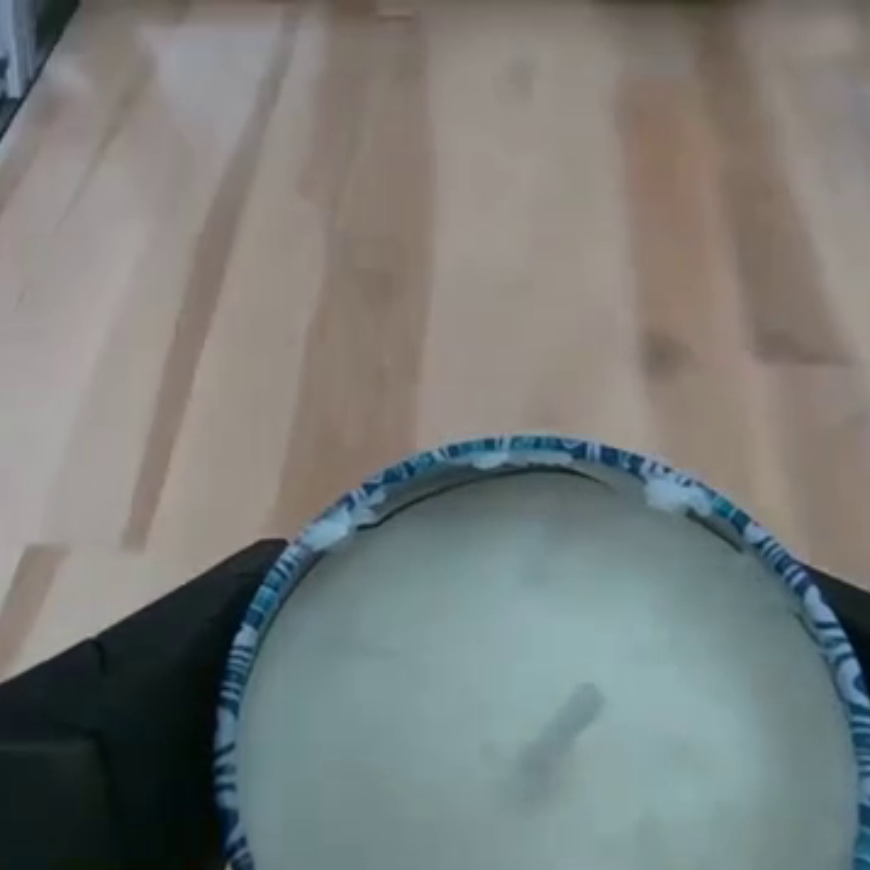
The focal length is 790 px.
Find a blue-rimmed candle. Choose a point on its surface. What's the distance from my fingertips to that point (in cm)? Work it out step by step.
Where the fingertips would meet: pixel (516, 575), depth ≈ 10.9 cm
Blue-rimmed candle: pixel (549, 659), depth ≈ 7.3 cm
Ahead = object depth - fingertip depth = 7.3 - 10.9 = -3.6 cm
Right of the fingertips ≈ 0.0 cm
Down from the fingertips ≈ 0.2 cm
Straight-line distance = √(ahead² + right² + down²) = √((-3.6)² + 0.0² + 0.2²) = 3.6 cm
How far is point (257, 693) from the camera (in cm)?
7.4
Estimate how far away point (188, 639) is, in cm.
7.5
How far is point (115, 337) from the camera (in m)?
0.33
